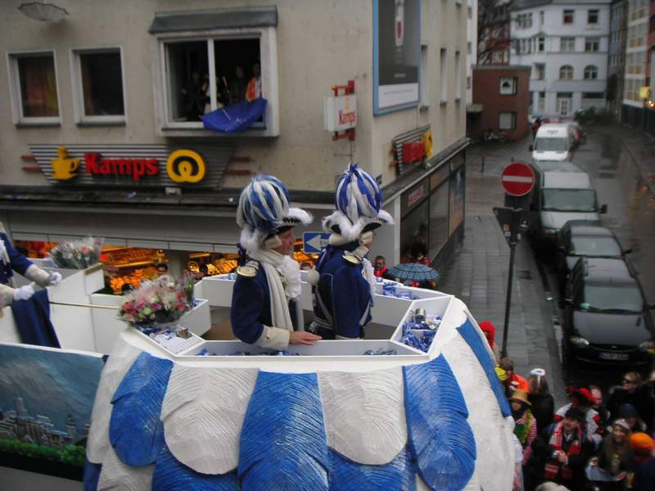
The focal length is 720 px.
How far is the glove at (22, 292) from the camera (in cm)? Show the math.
Opposite edges: (13, 295), (34, 290)
Physical size ≈ 14.2 cm
Size in pixels = √((34 - 13)² + (295 - 290)²) = 22 px
Depth = focal length × physical size / size in pixels = 720 × 14.2 / 22 = 464.7 cm
